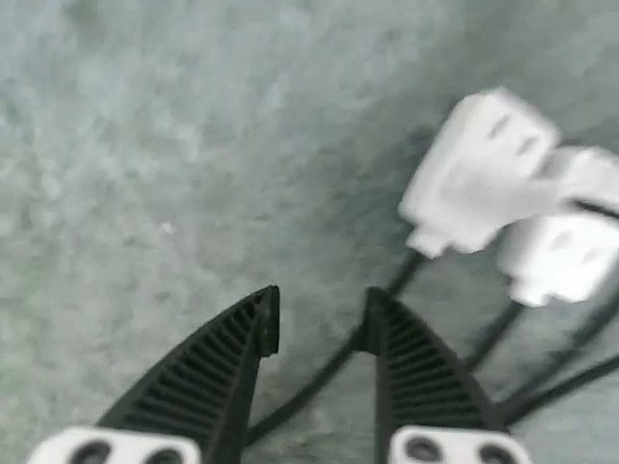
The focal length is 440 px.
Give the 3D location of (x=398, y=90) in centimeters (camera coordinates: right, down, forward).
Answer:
(3.3, -4.8, 15.4)

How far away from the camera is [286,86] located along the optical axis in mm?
153

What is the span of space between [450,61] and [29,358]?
187 millimetres

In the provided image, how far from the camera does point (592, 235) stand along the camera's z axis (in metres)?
0.151

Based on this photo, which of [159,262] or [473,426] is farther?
[159,262]

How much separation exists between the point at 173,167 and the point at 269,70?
48 millimetres

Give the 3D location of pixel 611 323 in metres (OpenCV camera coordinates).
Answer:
(0.119, 0.037, 0.170)

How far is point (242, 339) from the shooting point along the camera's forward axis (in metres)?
0.108

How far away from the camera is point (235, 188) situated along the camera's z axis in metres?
0.157

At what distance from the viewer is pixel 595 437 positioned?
17.7 centimetres

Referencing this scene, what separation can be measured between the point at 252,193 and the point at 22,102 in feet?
0.275

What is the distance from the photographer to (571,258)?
0.153 meters

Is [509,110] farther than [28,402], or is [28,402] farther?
[28,402]

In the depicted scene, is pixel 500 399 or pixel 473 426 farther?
pixel 500 399

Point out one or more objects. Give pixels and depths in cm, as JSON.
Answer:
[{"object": "white socket", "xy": [479, 174], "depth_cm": 14.5}]

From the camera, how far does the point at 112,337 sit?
0.164 m

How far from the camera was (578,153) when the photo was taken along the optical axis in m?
0.147

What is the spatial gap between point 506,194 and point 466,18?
6.2cm
